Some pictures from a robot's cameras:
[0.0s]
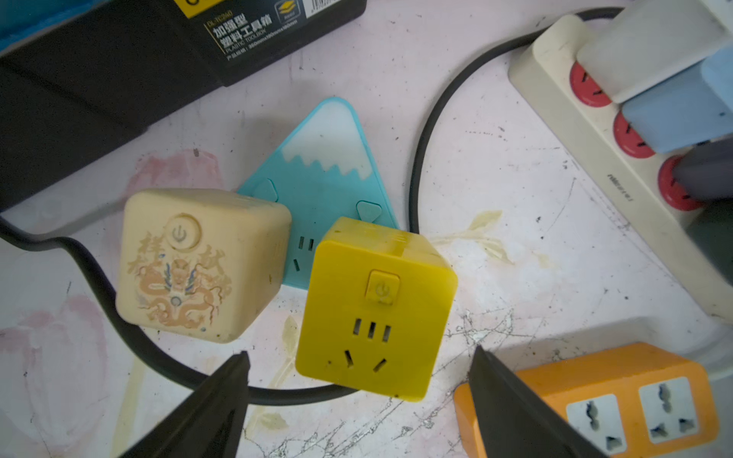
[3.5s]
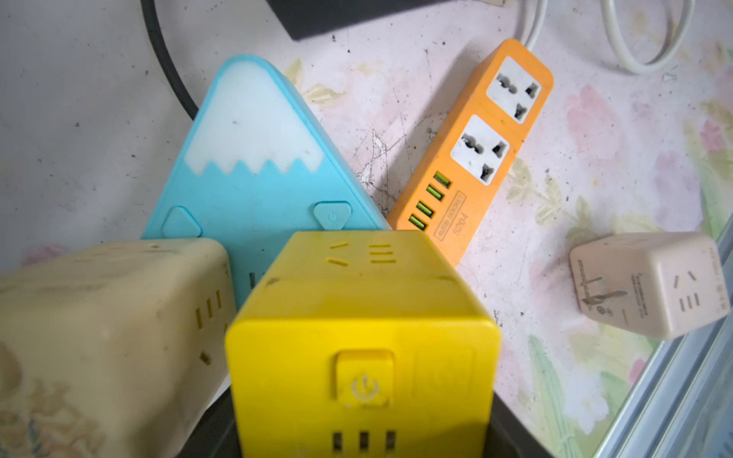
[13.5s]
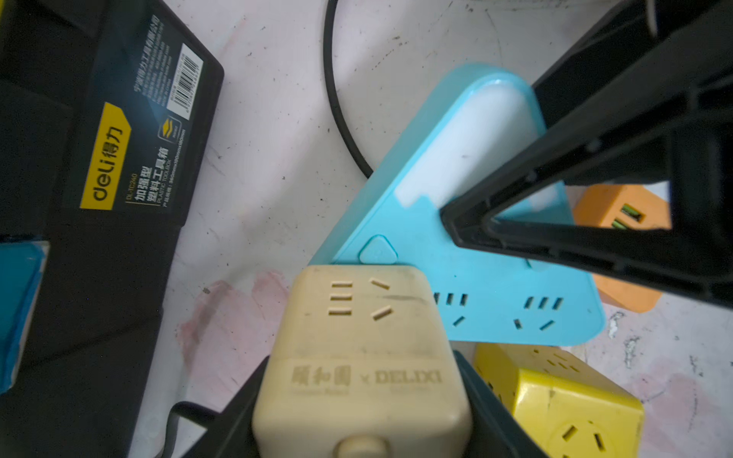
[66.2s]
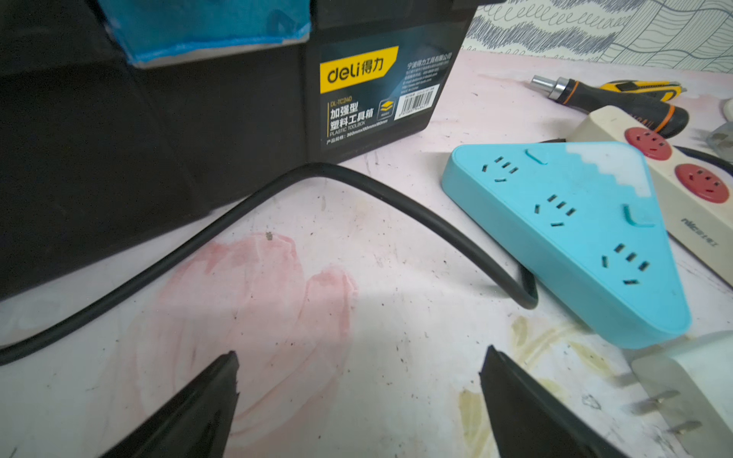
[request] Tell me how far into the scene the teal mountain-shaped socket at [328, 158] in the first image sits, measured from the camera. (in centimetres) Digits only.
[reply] 15.9
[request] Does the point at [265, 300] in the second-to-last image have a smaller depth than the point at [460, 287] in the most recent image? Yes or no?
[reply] No.
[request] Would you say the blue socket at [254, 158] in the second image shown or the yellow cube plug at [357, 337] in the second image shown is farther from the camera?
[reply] blue socket
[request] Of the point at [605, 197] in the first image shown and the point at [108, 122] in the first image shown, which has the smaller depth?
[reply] point at [108, 122] in the first image shown
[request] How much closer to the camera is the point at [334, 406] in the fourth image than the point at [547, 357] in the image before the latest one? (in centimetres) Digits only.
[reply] 3.1
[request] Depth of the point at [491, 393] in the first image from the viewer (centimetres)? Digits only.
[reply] 8.3
